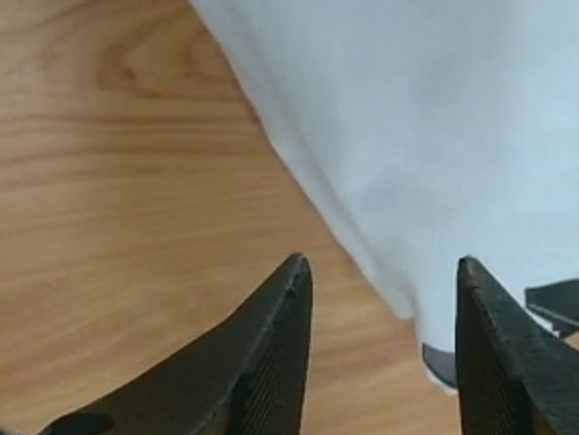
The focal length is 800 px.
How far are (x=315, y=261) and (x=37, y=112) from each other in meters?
0.086

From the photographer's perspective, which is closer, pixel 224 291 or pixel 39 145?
pixel 39 145

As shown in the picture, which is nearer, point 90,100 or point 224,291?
point 90,100

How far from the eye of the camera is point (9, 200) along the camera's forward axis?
0.208m

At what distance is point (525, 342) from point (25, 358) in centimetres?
17.0

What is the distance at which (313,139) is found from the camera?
0.619ft

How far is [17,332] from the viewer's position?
22.8cm

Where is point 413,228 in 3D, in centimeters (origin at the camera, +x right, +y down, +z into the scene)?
(3.1, 0.3, 19.7)

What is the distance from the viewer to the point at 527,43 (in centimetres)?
17.6

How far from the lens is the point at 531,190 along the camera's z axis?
0.195 m

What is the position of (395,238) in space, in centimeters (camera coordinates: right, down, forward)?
(2.7, 0.5, 19.9)

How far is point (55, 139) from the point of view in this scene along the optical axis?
0.202 meters

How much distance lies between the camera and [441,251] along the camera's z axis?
0.201 metres

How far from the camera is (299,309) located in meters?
0.125

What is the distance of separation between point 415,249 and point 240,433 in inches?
5.03

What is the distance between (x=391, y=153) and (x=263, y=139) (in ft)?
0.131

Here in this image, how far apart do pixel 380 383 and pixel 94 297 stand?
97mm

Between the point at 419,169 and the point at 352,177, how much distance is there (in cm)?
1.6

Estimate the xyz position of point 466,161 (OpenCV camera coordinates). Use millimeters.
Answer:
(43, -14, 189)

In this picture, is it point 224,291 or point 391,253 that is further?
point 224,291

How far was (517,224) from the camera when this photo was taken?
19.9cm
